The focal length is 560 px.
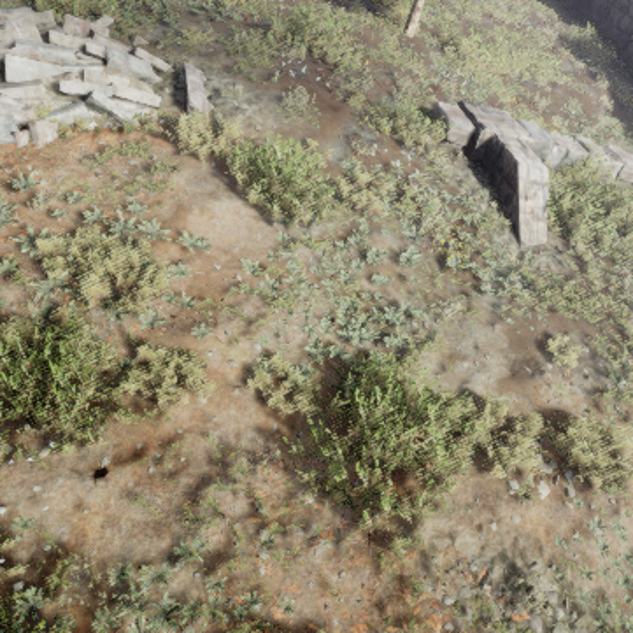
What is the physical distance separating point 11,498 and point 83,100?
5.90 metres

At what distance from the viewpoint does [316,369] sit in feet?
22.0

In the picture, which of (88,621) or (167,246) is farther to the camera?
(167,246)

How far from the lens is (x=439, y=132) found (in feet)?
35.0

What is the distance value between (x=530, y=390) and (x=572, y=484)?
1432mm

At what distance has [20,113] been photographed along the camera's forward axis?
8.16m

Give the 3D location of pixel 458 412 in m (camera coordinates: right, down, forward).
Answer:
(1.72, 1.16, 6.52)

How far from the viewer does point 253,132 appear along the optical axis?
933 centimetres

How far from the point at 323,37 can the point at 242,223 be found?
6.12m

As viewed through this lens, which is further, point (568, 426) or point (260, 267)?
point (260, 267)

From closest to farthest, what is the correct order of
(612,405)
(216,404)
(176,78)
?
(216,404) < (612,405) < (176,78)

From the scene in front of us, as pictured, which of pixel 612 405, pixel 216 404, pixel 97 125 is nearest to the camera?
pixel 216 404

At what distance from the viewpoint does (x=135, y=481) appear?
544 cm

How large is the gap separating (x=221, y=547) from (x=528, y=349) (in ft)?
16.8

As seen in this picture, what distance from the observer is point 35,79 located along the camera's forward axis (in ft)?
28.2

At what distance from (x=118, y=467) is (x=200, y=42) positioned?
8444mm

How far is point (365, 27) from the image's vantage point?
1353 cm

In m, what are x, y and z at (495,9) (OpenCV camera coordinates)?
(5.49, -9.29, 16.79)

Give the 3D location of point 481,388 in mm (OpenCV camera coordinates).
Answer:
(2234, 969, 7289)

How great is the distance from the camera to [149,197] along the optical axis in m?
7.88

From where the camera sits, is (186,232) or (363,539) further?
(186,232)

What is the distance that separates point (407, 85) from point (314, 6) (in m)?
3.25

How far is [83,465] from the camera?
538 centimetres
